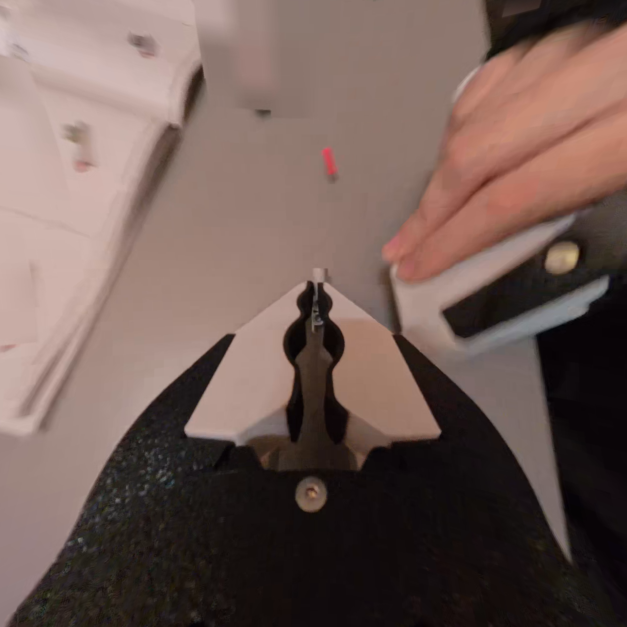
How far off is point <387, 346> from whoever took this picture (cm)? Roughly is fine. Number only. 9
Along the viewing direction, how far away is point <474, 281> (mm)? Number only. 91
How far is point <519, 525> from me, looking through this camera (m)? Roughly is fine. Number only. 0.05
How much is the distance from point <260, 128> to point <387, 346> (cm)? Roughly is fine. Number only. 19
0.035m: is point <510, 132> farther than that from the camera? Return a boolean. True
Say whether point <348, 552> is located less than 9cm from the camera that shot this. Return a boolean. True
